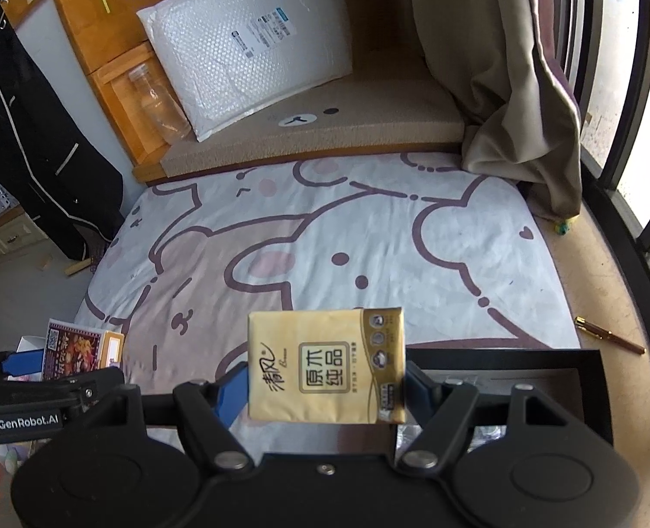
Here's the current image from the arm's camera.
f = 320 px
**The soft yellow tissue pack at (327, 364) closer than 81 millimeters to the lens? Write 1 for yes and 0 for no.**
0

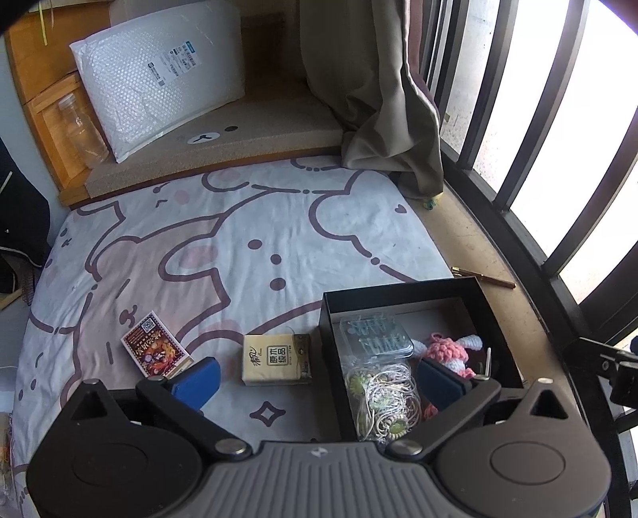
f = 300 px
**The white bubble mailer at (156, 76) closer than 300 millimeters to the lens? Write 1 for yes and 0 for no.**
0

